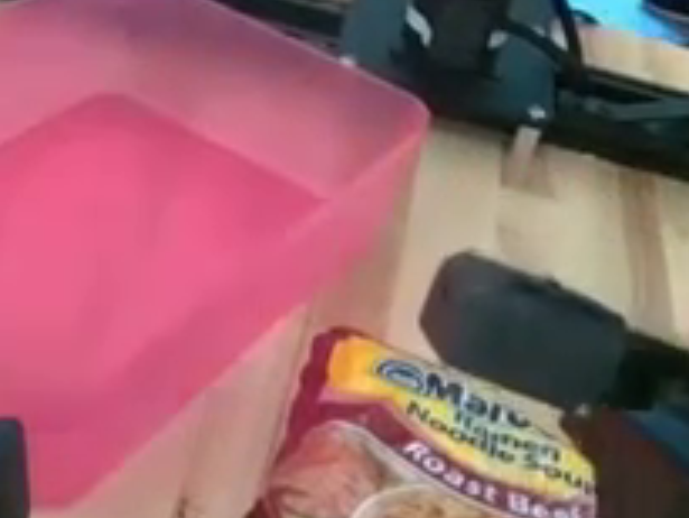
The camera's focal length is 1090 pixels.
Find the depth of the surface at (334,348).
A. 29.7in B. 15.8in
B. 15.8in
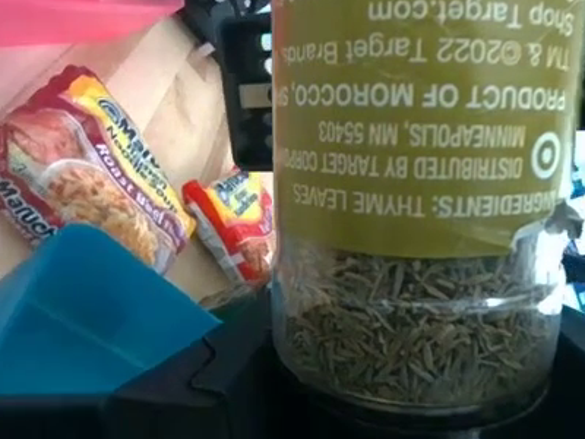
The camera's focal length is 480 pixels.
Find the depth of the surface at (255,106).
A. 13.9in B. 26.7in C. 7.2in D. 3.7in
C. 7.2in
